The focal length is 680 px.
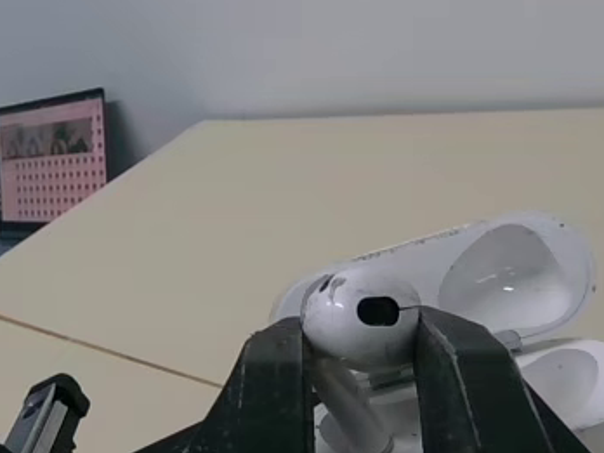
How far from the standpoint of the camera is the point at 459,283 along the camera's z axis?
0.370 ft

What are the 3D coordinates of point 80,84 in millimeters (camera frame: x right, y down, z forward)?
(-349, -224, 1076)

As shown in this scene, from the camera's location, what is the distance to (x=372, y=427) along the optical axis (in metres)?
0.098

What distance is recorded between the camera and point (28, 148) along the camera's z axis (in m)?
1.193

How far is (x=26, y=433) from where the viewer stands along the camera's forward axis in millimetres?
142

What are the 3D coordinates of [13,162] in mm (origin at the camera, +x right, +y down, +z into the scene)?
(-525, -116, 1230)

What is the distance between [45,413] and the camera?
149mm

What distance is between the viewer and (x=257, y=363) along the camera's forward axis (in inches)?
3.16

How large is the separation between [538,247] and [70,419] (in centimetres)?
11.0

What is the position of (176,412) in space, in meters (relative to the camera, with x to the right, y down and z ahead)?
(-0.076, 0.112, 0.401)

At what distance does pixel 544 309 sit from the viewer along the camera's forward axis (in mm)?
113

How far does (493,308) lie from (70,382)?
0.103 meters

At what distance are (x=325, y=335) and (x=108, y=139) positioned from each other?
42.45 inches

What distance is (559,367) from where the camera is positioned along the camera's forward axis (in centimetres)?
10.2

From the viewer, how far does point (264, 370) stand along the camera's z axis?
78 millimetres

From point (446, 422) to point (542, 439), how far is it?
12 mm
